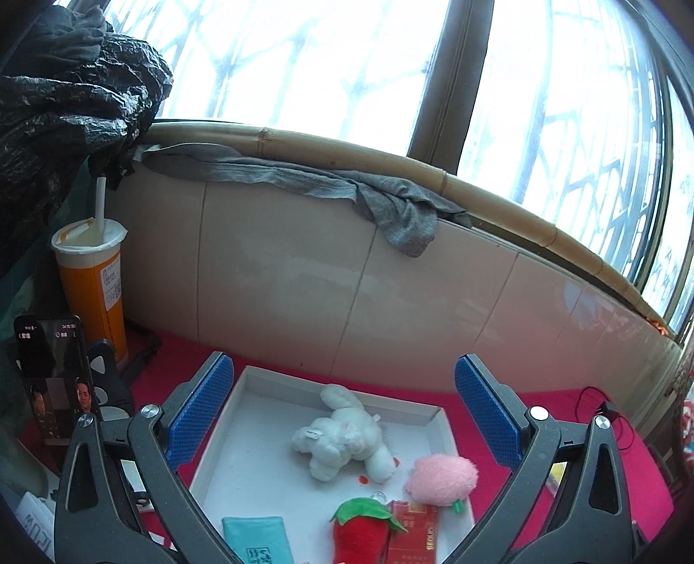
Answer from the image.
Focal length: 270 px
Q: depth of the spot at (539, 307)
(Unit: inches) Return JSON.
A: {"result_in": 13.4}
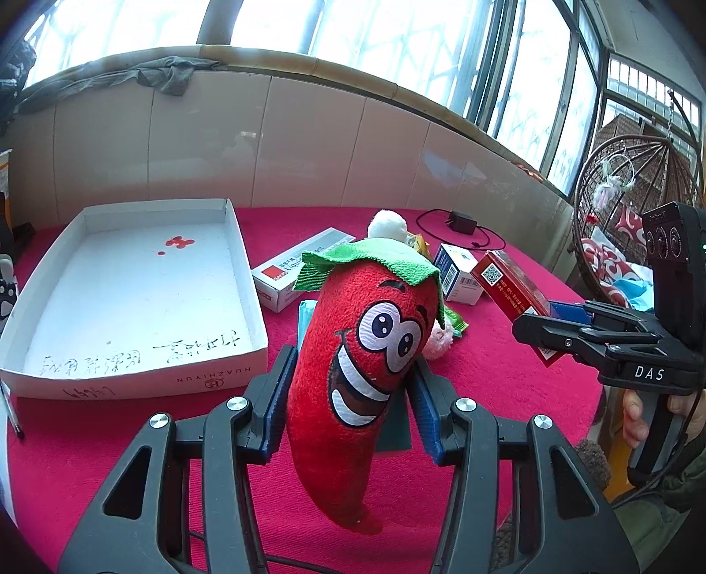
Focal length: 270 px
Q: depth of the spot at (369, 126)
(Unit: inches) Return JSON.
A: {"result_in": 19.6}
